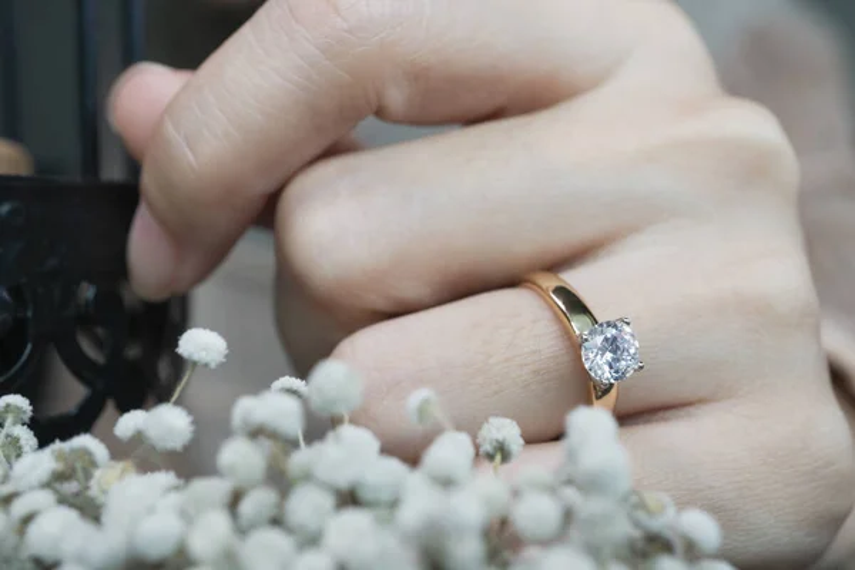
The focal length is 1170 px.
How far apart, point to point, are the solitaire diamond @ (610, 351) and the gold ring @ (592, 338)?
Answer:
approximately 0.3 cm
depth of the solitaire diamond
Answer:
approximately 13.7 cm
